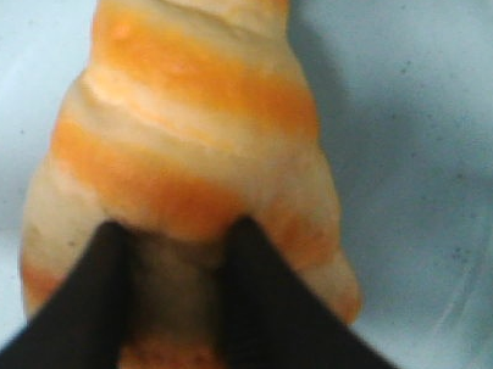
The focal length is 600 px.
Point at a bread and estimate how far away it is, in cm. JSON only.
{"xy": [186, 128], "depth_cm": 11.4}
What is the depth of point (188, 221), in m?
0.112
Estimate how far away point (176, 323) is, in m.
0.110
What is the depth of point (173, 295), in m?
0.110
